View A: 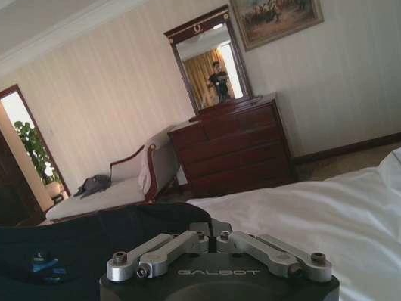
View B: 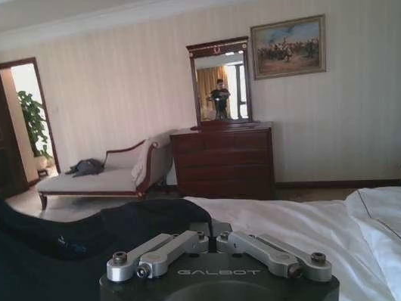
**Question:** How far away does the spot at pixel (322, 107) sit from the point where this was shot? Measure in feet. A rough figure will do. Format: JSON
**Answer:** {"answer_ft": 11}

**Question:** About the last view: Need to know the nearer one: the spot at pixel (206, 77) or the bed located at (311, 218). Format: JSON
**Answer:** {"answer": "bed located at (311, 218)"}

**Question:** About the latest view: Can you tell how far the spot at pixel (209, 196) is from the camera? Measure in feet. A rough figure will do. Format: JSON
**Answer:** {"answer_ft": 11}

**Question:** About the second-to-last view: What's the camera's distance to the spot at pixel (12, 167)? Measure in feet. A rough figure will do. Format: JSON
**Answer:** {"answer_ft": 15}

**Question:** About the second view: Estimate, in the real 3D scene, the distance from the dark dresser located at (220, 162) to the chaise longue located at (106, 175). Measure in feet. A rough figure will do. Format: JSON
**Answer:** {"answer_ft": 5}

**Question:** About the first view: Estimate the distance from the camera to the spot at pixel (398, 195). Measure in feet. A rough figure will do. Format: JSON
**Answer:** {"answer_ft": 3}

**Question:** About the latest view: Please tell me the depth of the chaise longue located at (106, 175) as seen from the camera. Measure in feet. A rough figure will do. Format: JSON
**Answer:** {"answer_ft": 13}

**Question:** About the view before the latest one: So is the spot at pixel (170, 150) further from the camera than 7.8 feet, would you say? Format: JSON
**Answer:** {"answer": true}

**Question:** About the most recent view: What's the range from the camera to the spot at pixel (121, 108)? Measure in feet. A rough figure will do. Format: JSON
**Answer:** {"answer_ft": 13}

